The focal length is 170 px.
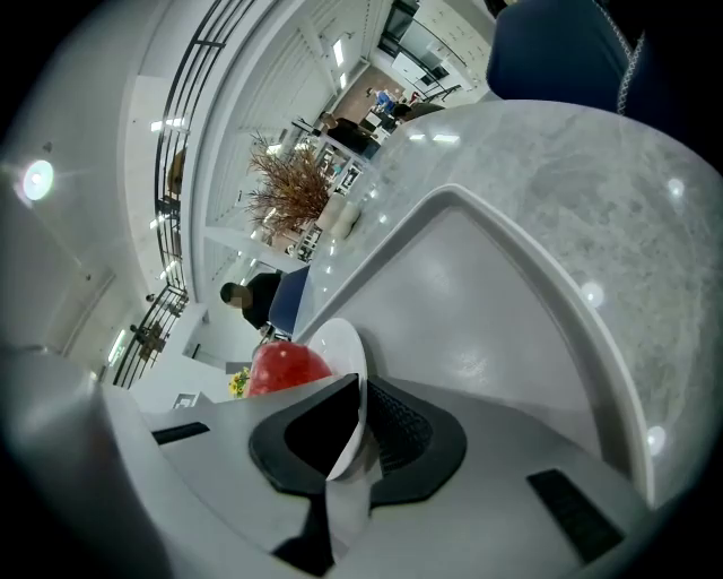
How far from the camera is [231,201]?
290.2 cm

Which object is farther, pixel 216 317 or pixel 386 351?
pixel 216 317

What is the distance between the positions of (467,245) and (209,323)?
597.8 centimetres

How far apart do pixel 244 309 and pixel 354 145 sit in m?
2.570

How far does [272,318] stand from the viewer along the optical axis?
621 millimetres

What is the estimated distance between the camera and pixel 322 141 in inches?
64.36

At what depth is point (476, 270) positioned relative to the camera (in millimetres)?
88

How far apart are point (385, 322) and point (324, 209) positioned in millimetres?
305

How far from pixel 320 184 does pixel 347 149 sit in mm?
2055

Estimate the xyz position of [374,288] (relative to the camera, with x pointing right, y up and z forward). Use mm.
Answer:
(12, 5, 174)

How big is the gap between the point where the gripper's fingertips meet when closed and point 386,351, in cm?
3.5

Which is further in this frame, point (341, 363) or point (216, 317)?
point (216, 317)

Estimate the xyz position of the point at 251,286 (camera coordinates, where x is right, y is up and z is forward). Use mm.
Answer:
(-945, 61, 1294)

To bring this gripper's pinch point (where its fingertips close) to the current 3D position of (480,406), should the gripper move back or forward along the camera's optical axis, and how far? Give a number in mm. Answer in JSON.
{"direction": "back", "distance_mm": 45}

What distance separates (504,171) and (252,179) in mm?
2775

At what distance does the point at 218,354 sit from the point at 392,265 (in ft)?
18.025

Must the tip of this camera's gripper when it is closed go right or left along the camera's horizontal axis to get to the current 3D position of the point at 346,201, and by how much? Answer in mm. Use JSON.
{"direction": "left", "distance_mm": 31}

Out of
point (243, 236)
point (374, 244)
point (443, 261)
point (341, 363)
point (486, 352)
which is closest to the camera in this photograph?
point (486, 352)

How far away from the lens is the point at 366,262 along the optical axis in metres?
0.179

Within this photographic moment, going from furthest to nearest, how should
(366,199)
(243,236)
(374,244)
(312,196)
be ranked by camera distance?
(243,236) → (366,199) → (312,196) → (374,244)

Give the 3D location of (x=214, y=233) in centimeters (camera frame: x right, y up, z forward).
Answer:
(-245.6, 99.5, 220.1)

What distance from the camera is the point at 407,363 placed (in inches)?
4.25

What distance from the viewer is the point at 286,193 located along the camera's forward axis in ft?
0.993

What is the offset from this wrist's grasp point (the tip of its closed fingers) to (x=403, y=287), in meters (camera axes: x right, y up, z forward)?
(0.040, 0.058, 0.031)

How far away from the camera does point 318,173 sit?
307mm

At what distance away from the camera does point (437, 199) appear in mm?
122

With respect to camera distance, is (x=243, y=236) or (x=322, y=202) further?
(x=243, y=236)
